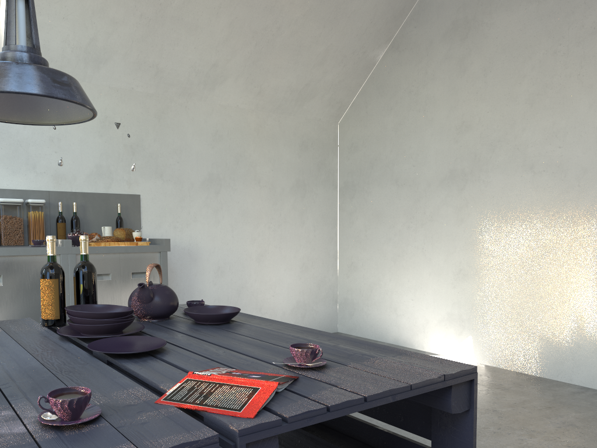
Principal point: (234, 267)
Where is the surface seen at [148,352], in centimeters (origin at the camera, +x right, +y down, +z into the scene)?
(-26, 25, 153)

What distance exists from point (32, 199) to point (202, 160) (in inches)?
63.5

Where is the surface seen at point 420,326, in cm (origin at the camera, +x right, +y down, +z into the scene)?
(179, 58, 494)

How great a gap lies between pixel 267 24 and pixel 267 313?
8.93 ft

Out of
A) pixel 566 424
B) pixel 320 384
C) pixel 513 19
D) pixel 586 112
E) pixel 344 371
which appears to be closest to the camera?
pixel 320 384

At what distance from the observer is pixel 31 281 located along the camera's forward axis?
3.46 metres

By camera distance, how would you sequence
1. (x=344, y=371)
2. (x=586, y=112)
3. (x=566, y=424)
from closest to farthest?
(x=344, y=371) < (x=566, y=424) < (x=586, y=112)

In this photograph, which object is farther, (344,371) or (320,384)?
(344,371)

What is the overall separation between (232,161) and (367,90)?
1.69 metres

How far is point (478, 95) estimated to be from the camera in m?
4.35

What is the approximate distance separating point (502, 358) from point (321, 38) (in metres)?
3.23

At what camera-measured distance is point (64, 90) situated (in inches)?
56.3

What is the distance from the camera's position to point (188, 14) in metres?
4.02

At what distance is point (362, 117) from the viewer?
5416mm

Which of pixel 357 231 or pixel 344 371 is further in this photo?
pixel 357 231

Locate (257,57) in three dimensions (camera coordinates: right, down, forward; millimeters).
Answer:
(217, -1890, 4590)

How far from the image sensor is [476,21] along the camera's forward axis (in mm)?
4336

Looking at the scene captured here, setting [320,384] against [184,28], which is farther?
[184,28]

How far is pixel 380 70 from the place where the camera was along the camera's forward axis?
17.1 ft

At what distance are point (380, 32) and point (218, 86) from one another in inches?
66.7

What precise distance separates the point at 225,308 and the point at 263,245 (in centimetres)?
313

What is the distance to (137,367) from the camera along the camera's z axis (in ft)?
4.45

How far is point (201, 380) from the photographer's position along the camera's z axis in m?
1.16
